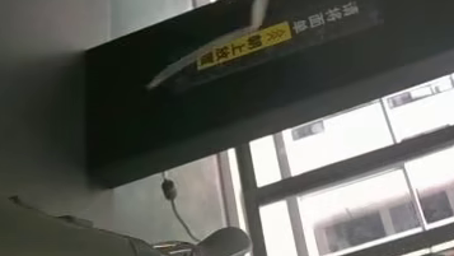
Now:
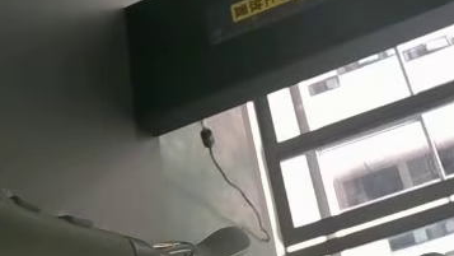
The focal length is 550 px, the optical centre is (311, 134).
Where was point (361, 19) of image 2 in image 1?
[333, 73]
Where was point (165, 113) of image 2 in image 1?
[123, 163]
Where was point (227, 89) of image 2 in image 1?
[193, 139]
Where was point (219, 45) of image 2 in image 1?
[182, 93]
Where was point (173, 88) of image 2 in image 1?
[131, 137]
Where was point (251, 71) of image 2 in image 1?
[220, 120]
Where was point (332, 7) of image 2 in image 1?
[303, 58]
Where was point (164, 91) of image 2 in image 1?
[122, 140]
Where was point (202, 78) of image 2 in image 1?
[163, 128]
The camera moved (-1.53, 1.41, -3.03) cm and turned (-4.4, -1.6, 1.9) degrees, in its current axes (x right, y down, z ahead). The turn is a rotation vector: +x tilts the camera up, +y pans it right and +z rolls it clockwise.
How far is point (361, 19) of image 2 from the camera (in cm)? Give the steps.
Same point in image 1: (333, 73)
Lens distortion: small
Without the rotation = (333, 73) rotated by (4.4, 1.6, -1.9) degrees = (346, 29)
Parallax in x = 346 - 361 = -15 px
Pixels from centre = 346 - 311 = 35 px
Depth = (focal length · move right - pixels from centre · move ahead) / parallax = (550 · (-1.53) - 35 · (-3.03)) / (-15) = (-841.5 - (-106.05)) / (-15) = -735.45 / (-15) = 49.0 cm
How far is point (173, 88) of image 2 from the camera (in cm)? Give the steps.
Same point in image 1: (131, 137)
Lens distortion: small
Without the rotation = (131, 137) rotated by (4.4, 1.6, -1.9) degrees = (147, 101)
Parallax in x = 147 - 173 = -26 px
Pixels from centre = 147 - 311 = -164 px
Depth = (focal length · move right - pixels from centre · move ahead) / parallax = (550 · (-1.53) - (-164) · (-3.03)) / (-26) = (-841.5 - 496.92) / (-26) = -1338.42 / (-26) = 51.5 cm
